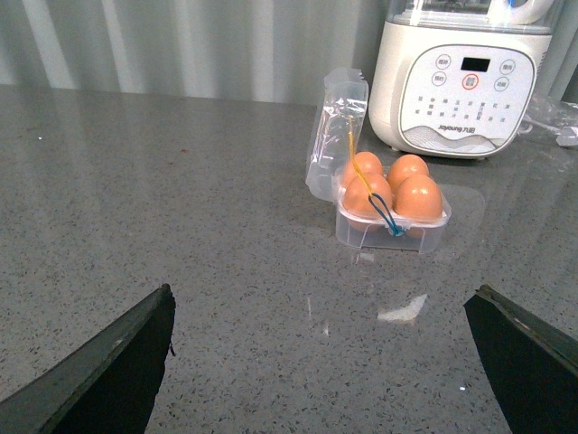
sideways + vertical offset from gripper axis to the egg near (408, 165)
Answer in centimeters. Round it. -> Move 11cm to the right and 6cm down.
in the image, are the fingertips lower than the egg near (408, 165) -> Yes.
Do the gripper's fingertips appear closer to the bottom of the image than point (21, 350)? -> No.
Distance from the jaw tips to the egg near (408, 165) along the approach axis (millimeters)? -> Close to 249mm.
